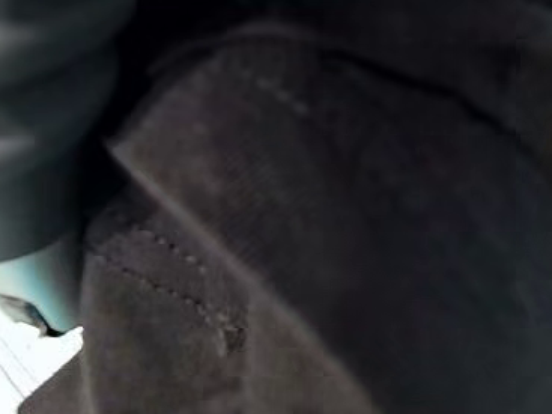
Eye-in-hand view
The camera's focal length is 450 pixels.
Prompt: How far do you reckon the surface at column 72, row 21 is from the surface at column 176, row 369?
Response: Roughly 4.8 cm in a straight line.

Prompt: So is the surface at column 176, row 369 further from the camera than 3 cm, would you say? Write 1 for yes and 0 for no.
Response: 1

Prompt: Range to the surface at column 72, row 21?
Response: Around 5.2 cm.

Prompt: Please compute the straight-line distance between the surface at column 465, row 109 and the surface at column 334, row 47.
Response: Just about 2.2 cm.

Prompt: Give me the depth of the surface at column 334, row 47.
Response: 7.2 cm or so.

Prompt: From this vantage point, how far off is the surface at column 3, row 301?
Response: About 7.6 cm from the camera.

